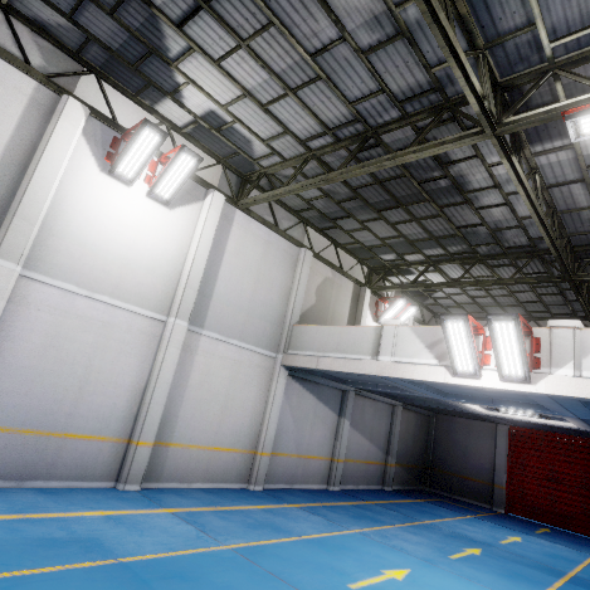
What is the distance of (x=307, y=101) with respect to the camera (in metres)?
9.13

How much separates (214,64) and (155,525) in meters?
9.31

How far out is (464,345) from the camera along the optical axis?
8.76 m

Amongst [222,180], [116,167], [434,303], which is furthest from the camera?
[434,303]

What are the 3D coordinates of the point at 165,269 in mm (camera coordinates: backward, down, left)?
(-10693, -676, 3381)

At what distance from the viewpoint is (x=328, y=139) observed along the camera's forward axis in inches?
402

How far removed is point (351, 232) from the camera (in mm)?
14859

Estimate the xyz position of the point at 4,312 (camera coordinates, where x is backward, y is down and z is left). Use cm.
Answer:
(-820, 34, 573)

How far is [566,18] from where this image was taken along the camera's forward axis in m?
6.16

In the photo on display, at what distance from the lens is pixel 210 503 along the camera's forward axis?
987 centimetres

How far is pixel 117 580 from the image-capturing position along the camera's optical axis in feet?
17.6

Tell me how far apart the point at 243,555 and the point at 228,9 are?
9.75m

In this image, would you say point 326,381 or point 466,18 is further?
point 326,381

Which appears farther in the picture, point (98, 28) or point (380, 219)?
point (380, 219)

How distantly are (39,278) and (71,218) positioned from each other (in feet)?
4.89

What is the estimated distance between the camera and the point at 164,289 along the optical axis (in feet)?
34.9

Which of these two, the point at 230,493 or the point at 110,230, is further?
the point at 230,493

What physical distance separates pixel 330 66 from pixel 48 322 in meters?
7.93

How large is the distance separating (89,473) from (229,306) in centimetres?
535

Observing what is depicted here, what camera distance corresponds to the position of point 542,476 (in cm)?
1748

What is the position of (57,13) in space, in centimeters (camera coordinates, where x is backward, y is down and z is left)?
(-824, -573, 481)

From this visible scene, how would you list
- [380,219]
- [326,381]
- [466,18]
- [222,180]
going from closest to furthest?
[466,18] < [222,180] < [380,219] < [326,381]

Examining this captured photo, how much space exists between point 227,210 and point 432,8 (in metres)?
8.01
